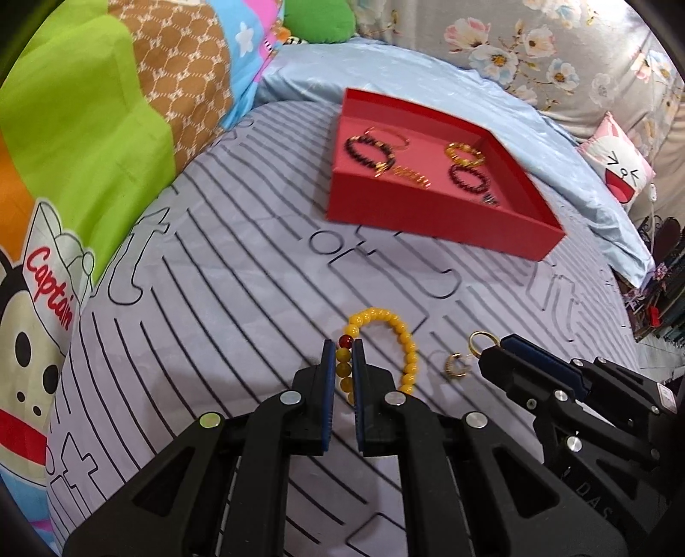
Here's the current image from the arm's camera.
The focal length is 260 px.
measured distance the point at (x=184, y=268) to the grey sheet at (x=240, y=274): 4.3 cm
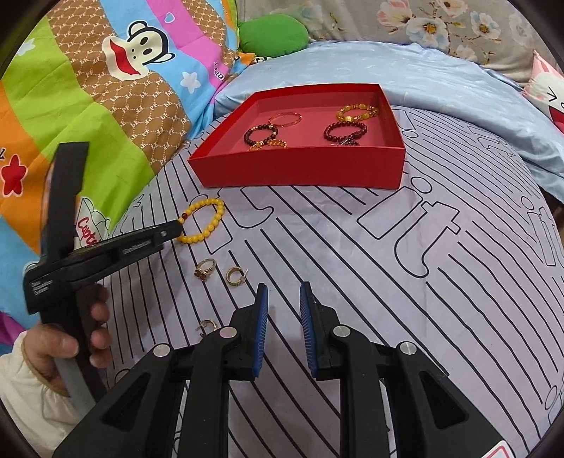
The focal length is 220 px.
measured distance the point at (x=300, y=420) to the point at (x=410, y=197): 21.6 cm
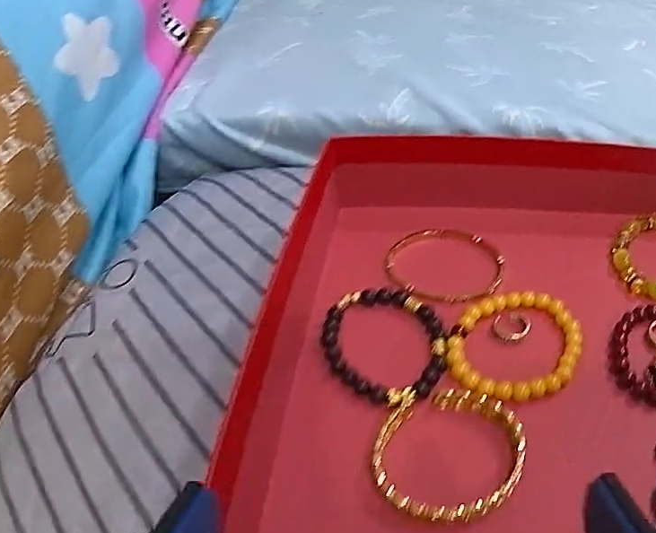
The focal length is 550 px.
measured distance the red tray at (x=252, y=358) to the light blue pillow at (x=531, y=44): 39.1 cm
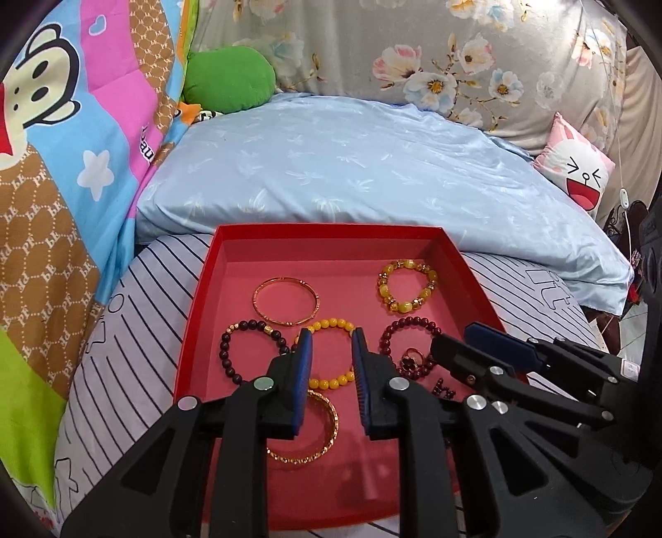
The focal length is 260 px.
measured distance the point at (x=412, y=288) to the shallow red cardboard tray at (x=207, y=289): 19.9 cm
